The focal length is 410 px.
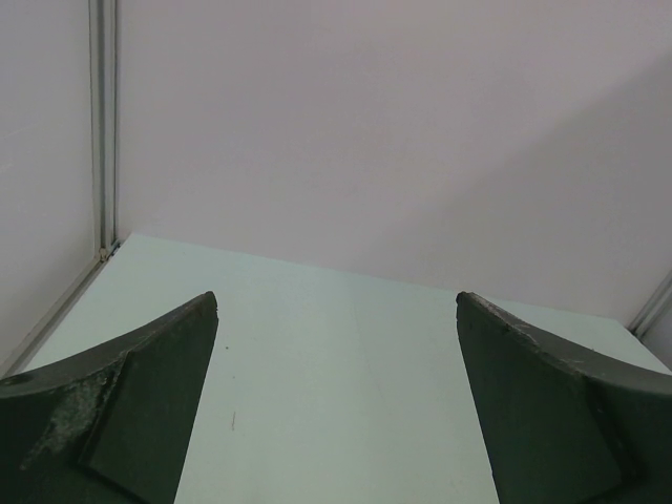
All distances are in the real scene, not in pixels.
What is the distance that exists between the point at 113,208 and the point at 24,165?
0.244 metres

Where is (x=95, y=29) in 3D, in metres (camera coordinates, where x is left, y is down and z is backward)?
(0.352, -0.324, -0.584)

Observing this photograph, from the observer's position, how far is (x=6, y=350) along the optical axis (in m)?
0.507

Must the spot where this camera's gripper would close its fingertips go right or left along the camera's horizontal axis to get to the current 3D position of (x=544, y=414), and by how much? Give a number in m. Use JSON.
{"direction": "right", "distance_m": 0.046}

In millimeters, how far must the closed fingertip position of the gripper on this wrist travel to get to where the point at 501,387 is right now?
63

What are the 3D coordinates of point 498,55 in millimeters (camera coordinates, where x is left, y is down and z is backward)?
(-257, -323, -658)

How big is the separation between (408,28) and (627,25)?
13.98 inches

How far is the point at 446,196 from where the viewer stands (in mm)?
776

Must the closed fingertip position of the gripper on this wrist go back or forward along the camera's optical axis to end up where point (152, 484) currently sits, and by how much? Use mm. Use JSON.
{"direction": "back", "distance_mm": 50}

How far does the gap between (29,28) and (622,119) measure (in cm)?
89.3

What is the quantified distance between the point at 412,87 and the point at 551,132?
27.3 centimetres

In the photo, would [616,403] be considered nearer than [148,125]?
Yes

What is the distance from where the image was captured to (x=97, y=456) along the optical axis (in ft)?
0.252

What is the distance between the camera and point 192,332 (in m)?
0.125

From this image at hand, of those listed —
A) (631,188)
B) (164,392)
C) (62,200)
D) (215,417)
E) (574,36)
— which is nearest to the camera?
(164,392)

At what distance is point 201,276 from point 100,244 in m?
0.205

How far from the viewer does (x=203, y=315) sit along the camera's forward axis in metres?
0.134

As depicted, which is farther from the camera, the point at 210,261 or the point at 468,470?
the point at 210,261

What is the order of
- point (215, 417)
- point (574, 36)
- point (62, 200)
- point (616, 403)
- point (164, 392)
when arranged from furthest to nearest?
point (574, 36), point (62, 200), point (215, 417), point (164, 392), point (616, 403)

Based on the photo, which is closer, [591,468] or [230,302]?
[591,468]

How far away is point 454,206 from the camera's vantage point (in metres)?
0.788

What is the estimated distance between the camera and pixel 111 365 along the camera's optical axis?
0.275 ft

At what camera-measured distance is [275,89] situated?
65.9 centimetres

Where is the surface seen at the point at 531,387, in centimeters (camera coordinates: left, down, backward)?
(-4.4, 3.0, -9.3)

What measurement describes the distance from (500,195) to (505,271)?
0.179m

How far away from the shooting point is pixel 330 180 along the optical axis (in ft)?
2.433

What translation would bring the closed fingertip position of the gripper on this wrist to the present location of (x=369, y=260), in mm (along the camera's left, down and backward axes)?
(-62, -6, -684)
